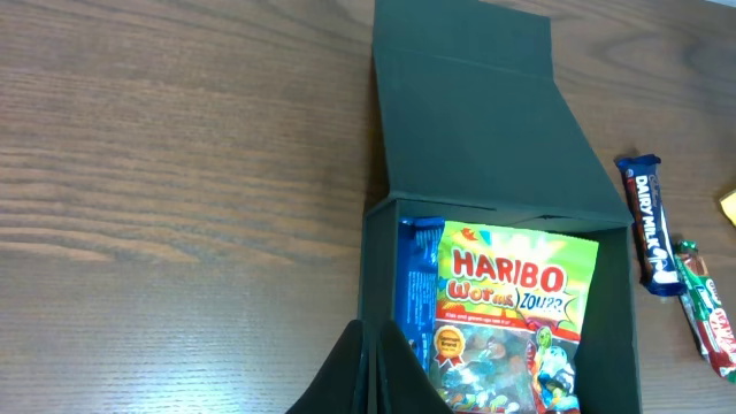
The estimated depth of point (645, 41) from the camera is 44.7 centimeters.
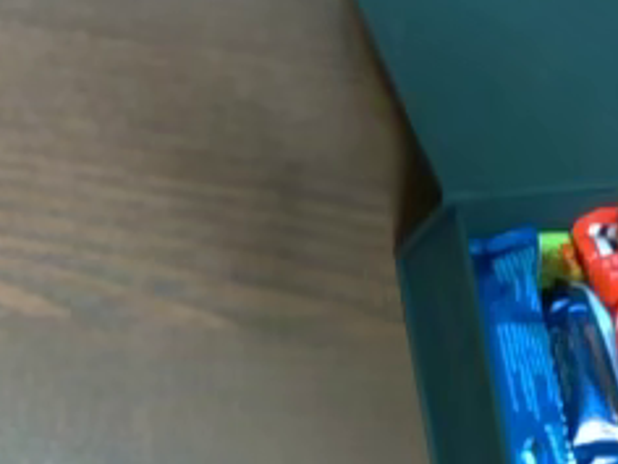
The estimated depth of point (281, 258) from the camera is 40.8 centimeters.
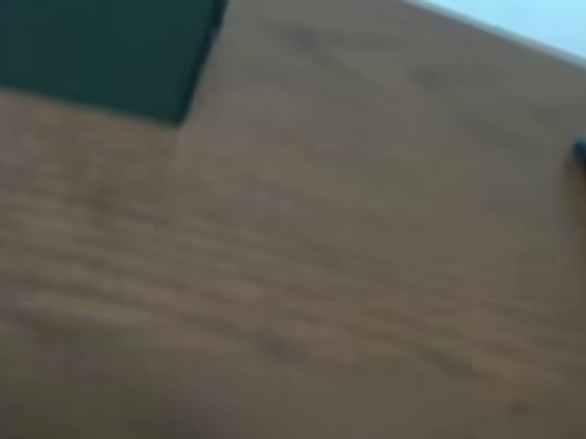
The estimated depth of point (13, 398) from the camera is 30.1 centimeters.
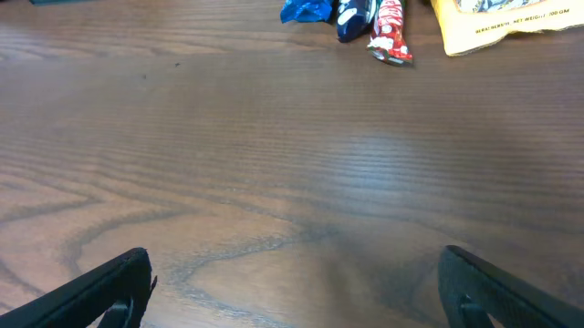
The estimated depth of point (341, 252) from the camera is 18.6 centimeters.
